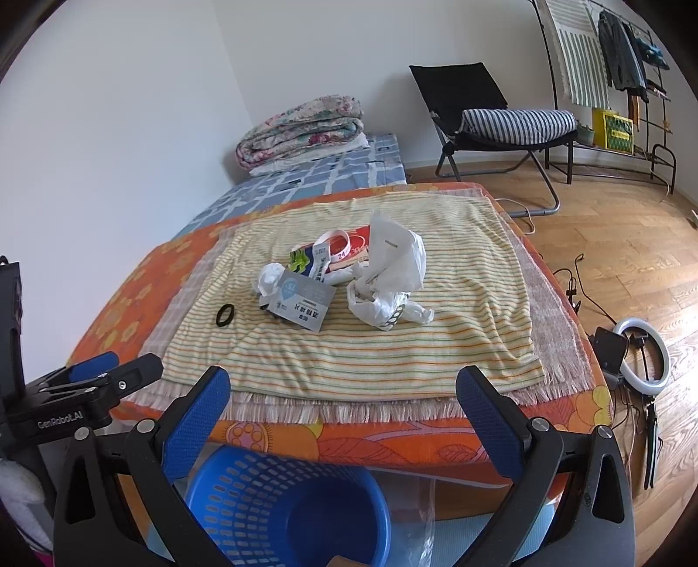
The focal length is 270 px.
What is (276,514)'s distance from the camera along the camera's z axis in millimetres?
348

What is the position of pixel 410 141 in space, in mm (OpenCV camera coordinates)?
(463, -1035, 1622)

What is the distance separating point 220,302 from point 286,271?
0.155m

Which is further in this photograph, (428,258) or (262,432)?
(428,258)

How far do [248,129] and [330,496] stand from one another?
206.2 centimetres

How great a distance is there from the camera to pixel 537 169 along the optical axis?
132.8cm

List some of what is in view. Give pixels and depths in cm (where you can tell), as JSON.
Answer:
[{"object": "black ring", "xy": [225, 314]}, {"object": "ring light", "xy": [645, 353]}, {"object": "grey-blue packet", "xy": [300, 303], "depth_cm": 32.4}, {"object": "crumpled white plastic bag", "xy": [388, 279], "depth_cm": 27.8}, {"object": "blue basket", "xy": [284, 506], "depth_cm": 36.7}, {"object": "white tissue wad", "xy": [270, 279], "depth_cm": 34.7}]

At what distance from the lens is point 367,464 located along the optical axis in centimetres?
19.7

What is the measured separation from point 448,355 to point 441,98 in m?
1.560

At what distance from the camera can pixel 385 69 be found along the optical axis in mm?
1319

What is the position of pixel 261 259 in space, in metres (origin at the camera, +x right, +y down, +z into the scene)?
(-0.155, -0.057, 0.487)

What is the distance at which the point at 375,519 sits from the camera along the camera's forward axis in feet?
0.613

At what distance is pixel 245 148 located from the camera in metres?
1.290

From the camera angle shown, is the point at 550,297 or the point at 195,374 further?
the point at 195,374

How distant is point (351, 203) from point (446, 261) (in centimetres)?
29.3

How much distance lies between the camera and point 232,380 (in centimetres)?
28.9

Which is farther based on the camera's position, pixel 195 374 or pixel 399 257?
pixel 195 374

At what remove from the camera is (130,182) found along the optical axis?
0.767 metres
